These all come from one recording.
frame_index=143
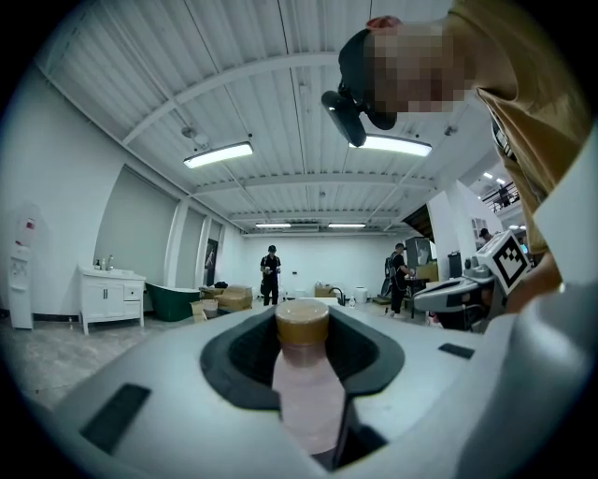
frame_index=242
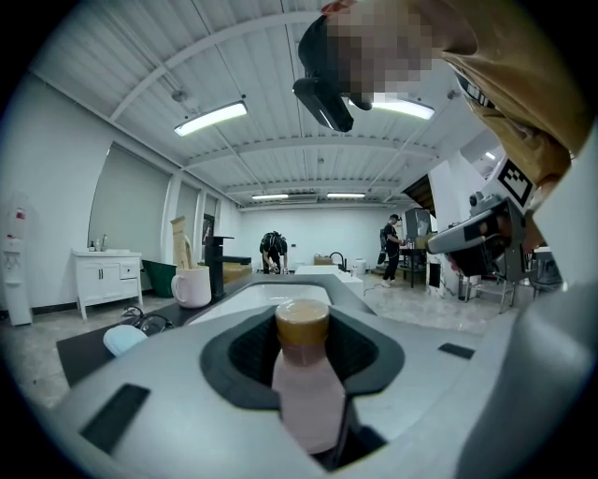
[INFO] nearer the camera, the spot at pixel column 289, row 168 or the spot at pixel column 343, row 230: the spot at pixel column 289, row 168
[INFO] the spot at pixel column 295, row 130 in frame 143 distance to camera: 1.59 meters
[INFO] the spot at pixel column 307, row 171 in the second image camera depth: 3.30 meters
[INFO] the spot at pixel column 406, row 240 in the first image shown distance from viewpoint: 3.52 meters
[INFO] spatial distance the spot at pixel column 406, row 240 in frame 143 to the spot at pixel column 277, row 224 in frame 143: 3.88 meters
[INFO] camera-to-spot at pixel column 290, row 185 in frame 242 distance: 3.74 meters
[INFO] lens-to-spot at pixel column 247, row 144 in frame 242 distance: 2.24 meters
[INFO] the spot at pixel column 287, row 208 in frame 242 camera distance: 4.54 meters
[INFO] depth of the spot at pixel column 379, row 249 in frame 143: 4.46 meters
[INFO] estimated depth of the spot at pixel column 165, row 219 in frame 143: 2.33 meters
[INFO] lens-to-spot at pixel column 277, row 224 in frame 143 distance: 4.25 meters
